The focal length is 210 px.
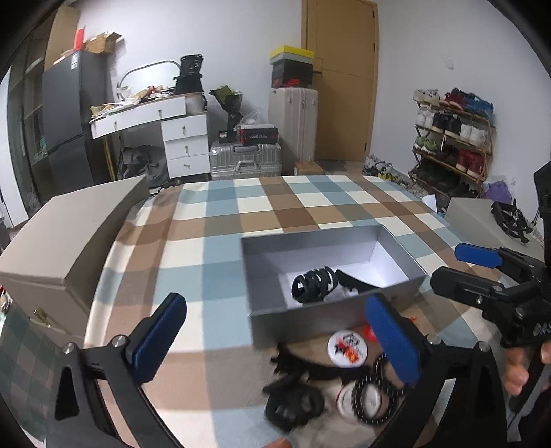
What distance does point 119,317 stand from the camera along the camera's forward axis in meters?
0.188

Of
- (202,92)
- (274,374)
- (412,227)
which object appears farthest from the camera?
(202,92)

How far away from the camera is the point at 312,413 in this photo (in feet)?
0.376

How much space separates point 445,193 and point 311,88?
4.561 feet

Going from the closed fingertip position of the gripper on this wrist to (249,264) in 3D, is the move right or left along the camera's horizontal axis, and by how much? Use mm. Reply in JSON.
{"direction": "left", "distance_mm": 31}

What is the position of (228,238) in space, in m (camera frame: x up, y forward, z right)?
(-0.006, 0.323, -0.073)

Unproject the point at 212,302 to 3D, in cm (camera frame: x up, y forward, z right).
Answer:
(-7.6, 22.6, -7.2)

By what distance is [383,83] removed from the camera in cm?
162.3

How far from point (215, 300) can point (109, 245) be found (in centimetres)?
23.2

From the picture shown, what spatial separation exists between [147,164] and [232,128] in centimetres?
80.0

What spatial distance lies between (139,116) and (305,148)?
1287 millimetres

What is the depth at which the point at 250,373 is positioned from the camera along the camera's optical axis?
161 mm

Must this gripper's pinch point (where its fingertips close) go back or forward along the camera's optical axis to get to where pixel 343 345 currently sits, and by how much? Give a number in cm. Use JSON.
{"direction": "forward", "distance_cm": 4.8}

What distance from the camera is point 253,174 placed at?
136.1 centimetres

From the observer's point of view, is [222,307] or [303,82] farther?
[303,82]

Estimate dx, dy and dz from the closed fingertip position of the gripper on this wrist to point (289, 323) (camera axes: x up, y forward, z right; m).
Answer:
(-0.037, 0.031, 0.011)

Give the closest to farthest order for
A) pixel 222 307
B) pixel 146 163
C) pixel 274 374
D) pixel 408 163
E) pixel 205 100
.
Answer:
pixel 274 374 < pixel 222 307 < pixel 205 100 < pixel 146 163 < pixel 408 163

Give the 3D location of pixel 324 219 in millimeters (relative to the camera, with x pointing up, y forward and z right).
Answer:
(30, 381, 90)

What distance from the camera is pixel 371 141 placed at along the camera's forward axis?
211.0 cm

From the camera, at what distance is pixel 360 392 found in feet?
0.443

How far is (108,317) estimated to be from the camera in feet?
0.601

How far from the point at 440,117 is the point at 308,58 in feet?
3.524

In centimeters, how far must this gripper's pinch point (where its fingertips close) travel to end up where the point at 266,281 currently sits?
12.3

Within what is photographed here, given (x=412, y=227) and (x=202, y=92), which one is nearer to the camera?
(x=412, y=227)

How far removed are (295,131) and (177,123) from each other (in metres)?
0.865

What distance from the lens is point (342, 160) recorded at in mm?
2205
